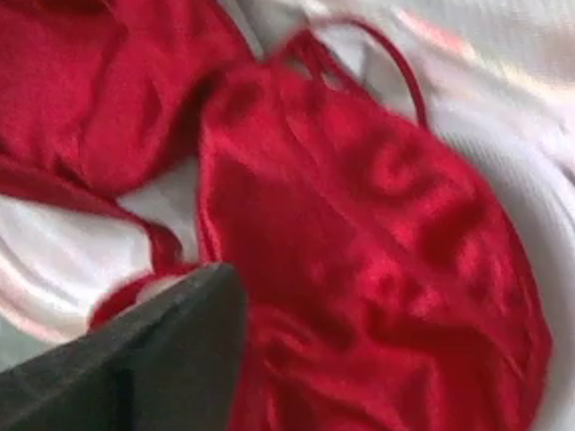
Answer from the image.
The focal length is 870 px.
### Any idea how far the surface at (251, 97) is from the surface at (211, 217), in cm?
4.0 cm

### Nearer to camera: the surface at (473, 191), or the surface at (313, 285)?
the surface at (473, 191)

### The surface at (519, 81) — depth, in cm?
24.4 cm

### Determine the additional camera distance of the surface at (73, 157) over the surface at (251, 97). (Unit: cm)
6.1 cm

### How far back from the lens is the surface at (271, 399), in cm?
27.3 cm

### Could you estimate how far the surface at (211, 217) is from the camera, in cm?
26.7 cm

